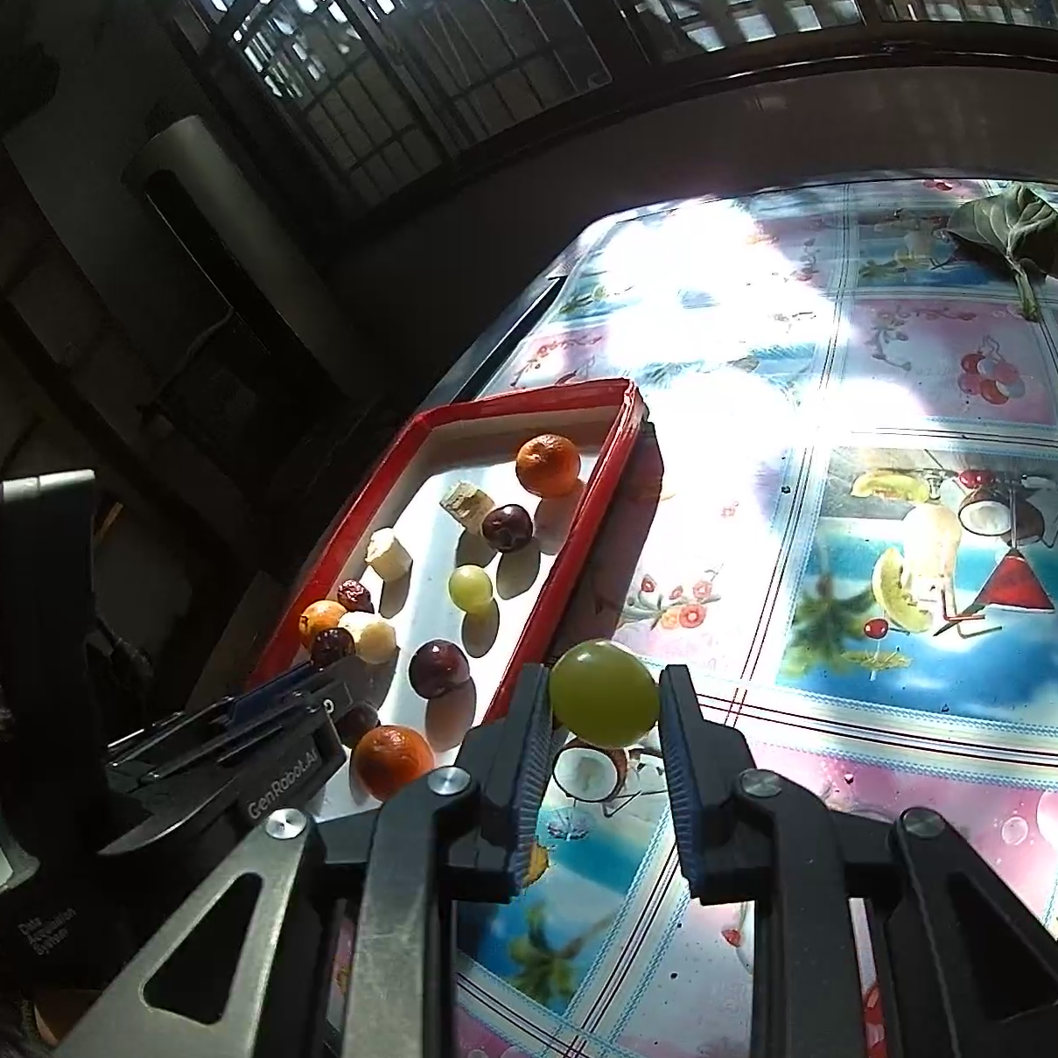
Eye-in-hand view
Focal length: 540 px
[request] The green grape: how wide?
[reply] ~2.6 centimeters
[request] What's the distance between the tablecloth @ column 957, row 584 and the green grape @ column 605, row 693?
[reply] ~15.3 centimeters
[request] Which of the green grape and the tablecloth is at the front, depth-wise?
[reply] the green grape
